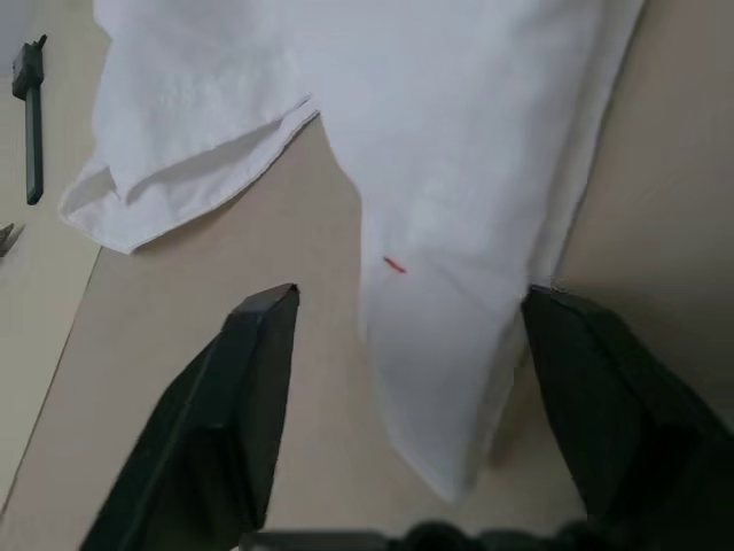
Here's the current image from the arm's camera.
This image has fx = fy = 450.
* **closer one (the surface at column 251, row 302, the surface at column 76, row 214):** the surface at column 251, row 302
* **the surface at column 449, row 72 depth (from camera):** 4.6 inches
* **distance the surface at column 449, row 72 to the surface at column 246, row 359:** 3.5 inches
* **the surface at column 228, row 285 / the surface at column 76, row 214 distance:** 5.6 inches
